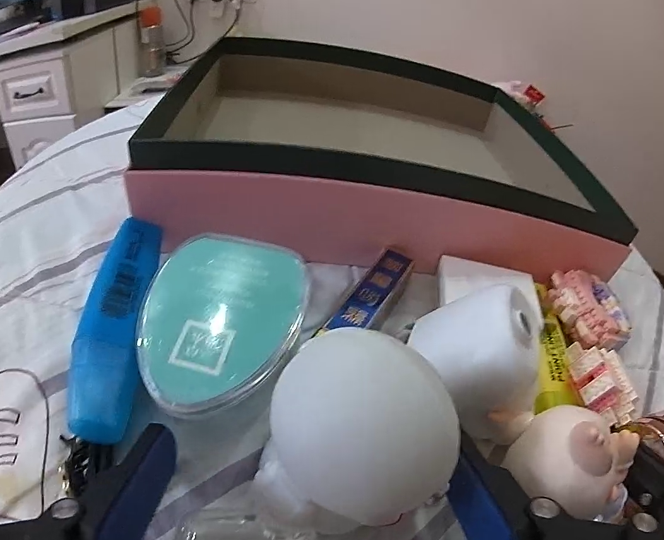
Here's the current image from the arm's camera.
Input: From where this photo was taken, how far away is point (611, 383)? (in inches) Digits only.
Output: 5.0
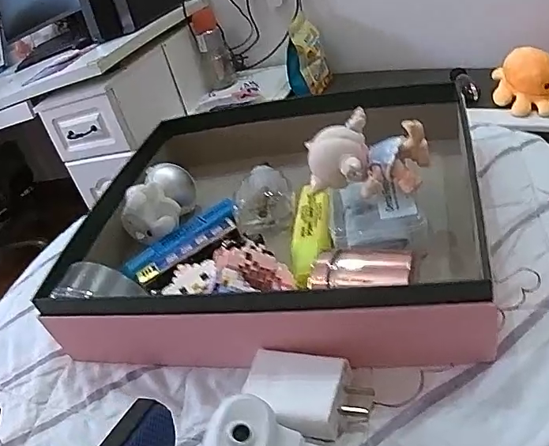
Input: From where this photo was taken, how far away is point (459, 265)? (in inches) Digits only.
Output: 11.1
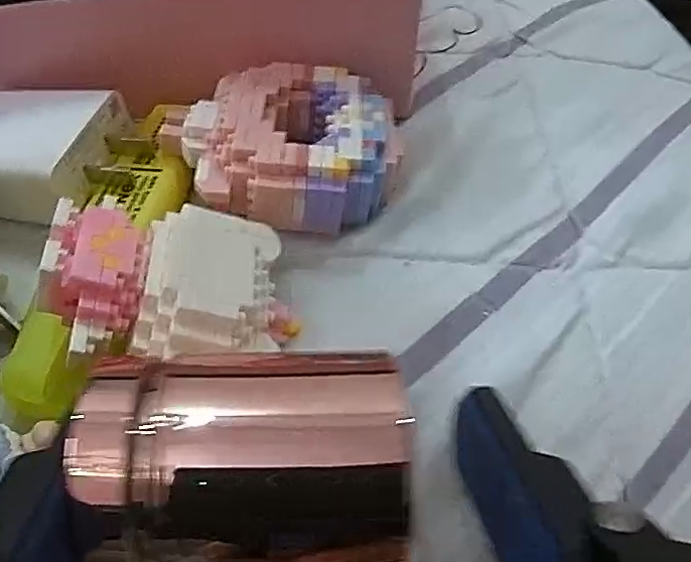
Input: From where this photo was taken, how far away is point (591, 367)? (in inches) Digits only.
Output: 5.5
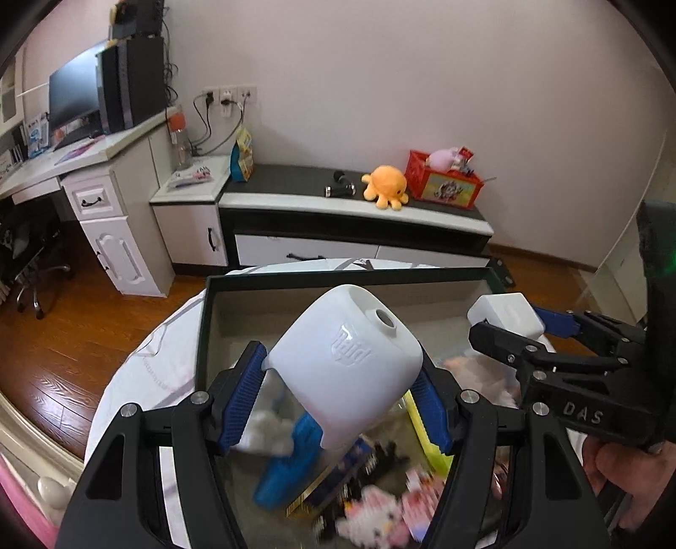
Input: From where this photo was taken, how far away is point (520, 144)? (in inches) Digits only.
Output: 40.2
